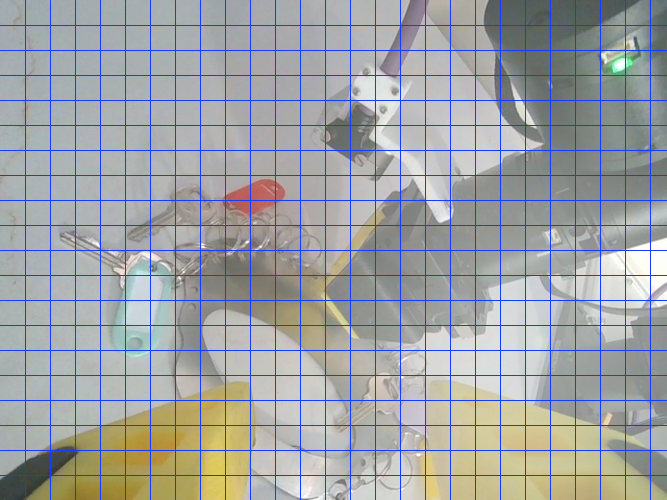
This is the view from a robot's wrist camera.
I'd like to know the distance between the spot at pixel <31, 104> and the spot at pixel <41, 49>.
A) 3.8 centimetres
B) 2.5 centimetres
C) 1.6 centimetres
A)
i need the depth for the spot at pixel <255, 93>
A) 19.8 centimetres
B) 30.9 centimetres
B)
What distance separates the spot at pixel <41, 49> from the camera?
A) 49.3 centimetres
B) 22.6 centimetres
B)
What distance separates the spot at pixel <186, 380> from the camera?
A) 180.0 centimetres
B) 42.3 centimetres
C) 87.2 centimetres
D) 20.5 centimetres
D)
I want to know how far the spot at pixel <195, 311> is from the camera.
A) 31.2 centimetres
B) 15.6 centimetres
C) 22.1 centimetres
C)
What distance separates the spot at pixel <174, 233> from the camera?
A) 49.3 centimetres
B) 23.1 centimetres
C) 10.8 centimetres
B)
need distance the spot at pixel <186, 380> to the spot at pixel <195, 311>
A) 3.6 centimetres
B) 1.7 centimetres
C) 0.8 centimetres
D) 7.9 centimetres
A)
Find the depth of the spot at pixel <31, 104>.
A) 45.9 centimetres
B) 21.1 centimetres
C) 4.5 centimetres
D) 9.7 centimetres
B)
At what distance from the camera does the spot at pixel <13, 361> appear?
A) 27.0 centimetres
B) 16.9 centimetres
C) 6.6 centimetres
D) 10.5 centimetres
B)
